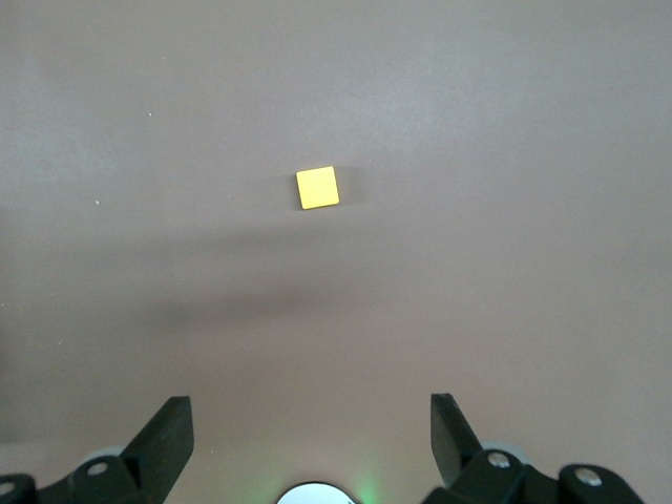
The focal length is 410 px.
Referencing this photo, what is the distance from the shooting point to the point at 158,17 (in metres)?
0.536

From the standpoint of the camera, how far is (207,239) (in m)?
0.600

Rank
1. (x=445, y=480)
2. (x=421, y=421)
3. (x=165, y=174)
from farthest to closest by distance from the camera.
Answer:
1. (x=421, y=421)
2. (x=165, y=174)
3. (x=445, y=480)

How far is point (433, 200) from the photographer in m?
0.589

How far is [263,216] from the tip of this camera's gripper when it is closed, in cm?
45.5

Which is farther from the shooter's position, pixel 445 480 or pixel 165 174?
pixel 165 174

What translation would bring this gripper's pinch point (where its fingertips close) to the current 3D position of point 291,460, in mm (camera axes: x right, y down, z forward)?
(-68, 288, 515)

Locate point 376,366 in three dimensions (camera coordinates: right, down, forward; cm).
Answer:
(6.0, 18.0, 64.3)

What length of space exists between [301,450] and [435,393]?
9.52 inches

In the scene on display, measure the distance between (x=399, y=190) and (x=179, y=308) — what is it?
0.377 metres

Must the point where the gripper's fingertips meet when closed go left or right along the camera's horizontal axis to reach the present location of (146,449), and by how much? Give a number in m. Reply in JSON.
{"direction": "left", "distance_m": 0.044}

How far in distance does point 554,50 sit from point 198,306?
0.625m

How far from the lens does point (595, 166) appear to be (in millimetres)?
580

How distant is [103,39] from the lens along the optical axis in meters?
0.541

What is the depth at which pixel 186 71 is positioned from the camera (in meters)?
0.550

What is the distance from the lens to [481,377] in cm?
64.9

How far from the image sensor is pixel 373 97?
55.9 cm

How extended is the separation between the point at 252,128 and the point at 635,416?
762 millimetres

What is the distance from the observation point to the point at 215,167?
0.578 metres

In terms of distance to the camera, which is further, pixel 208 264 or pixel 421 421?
pixel 421 421

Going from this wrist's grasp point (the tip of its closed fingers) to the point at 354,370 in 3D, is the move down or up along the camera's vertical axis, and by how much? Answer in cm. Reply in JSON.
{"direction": "down", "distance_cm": 12.5}

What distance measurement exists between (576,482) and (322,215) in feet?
1.697

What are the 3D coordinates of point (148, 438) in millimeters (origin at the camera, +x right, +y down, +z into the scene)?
(-56, 54, 119)

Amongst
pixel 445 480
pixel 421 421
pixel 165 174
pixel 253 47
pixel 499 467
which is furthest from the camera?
pixel 421 421

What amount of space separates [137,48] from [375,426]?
665mm

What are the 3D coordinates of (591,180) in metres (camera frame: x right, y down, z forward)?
(0.367, -0.107, 0.584)

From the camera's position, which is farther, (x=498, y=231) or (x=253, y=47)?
(x=498, y=231)
